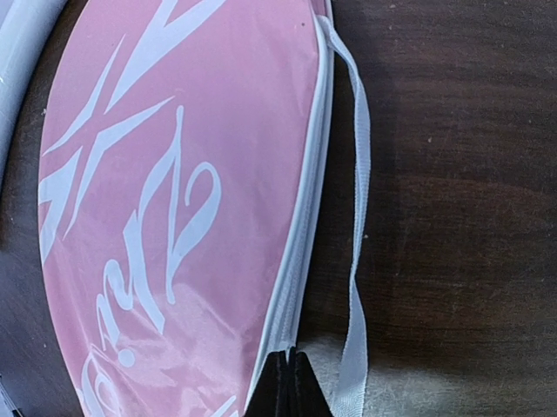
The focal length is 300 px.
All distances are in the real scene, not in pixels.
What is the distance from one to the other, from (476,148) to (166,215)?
0.452ft

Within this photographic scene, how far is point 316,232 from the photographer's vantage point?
11.1cm

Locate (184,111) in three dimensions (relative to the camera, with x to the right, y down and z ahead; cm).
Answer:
(-4.9, -4.7, 13.6)

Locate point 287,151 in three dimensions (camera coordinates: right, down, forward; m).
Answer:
(0.002, -0.022, 0.115)

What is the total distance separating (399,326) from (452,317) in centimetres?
2.1

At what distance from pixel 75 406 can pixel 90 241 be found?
191 millimetres

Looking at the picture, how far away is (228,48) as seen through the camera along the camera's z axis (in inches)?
5.04

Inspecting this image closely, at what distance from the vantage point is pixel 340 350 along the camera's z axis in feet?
0.344

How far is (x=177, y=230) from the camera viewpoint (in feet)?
0.442

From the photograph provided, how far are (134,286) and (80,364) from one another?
12.3 cm

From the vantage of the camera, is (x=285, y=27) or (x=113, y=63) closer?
(x=285, y=27)

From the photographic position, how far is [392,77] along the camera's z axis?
0.328 feet

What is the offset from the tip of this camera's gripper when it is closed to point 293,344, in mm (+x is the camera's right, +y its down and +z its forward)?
(3, 1, 18)

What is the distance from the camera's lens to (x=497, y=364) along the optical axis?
80 millimetres

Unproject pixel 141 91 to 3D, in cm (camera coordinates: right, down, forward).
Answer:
(-8.3, -6.8, 15.1)

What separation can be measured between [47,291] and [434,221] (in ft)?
0.956

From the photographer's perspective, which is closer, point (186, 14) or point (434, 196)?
point (434, 196)

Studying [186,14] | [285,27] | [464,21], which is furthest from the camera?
[186,14]

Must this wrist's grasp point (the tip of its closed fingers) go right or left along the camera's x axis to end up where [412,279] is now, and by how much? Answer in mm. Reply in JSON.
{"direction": "right", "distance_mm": 45}

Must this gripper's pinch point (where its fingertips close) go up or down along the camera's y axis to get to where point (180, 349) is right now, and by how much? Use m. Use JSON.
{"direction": "down", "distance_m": 0.019}

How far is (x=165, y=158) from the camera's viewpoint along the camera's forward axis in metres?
0.139

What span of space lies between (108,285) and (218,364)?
0.288 feet

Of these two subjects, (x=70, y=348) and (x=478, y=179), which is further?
(x=70, y=348)

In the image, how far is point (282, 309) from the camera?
112 mm

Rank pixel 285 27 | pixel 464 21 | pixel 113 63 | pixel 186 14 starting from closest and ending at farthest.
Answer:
1. pixel 464 21
2. pixel 285 27
3. pixel 186 14
4. pixel 113 63

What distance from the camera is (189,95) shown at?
0.136 meters

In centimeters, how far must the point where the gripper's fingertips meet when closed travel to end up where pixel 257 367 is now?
3.4
